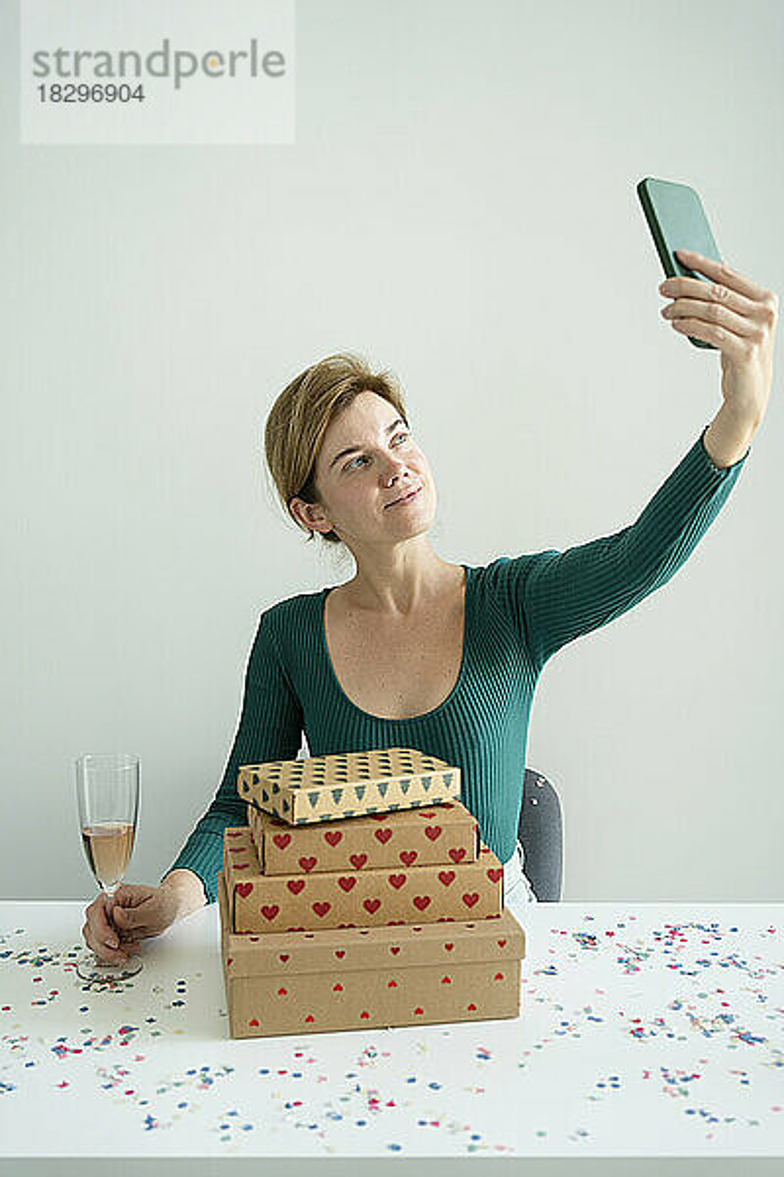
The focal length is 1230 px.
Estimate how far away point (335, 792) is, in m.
1.286
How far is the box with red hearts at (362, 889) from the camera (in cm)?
124.8
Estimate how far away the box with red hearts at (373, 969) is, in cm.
122.5
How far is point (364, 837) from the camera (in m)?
1.253
